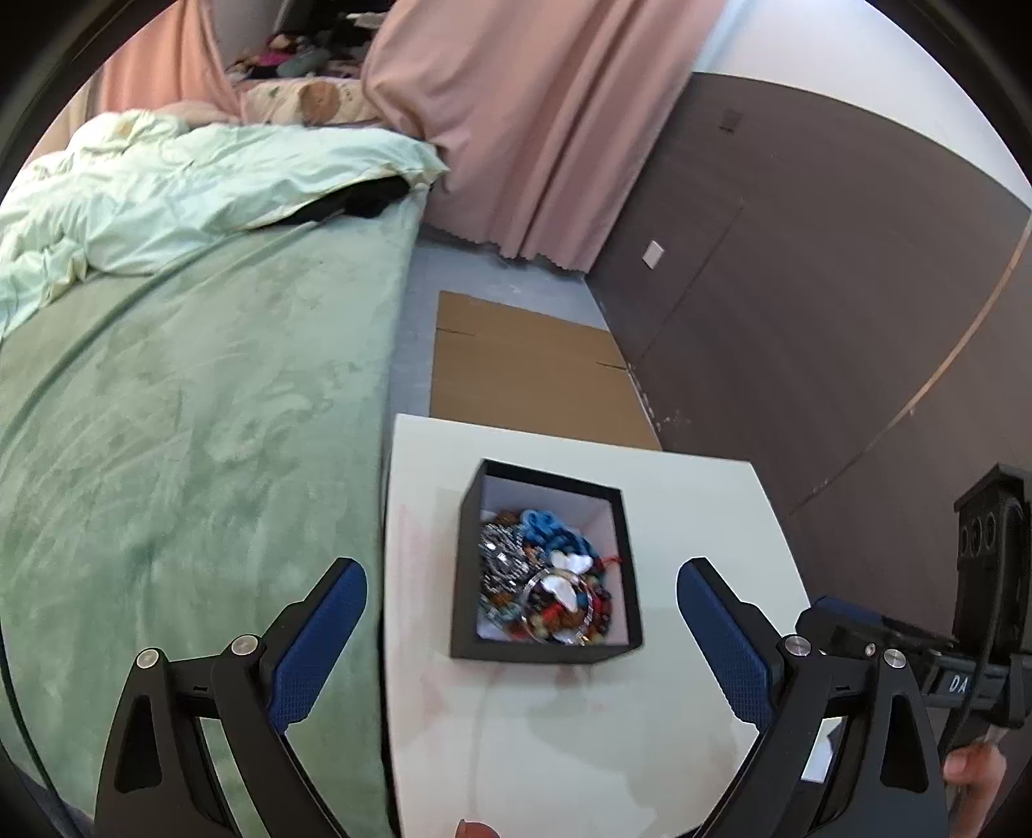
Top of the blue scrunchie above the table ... 1.2 in.
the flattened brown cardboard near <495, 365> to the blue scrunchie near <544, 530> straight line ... 36.2 in.
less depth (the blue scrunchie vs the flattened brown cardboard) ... The blue scrunchie.
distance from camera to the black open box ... 11.0 in.
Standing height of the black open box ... 2.3 in.
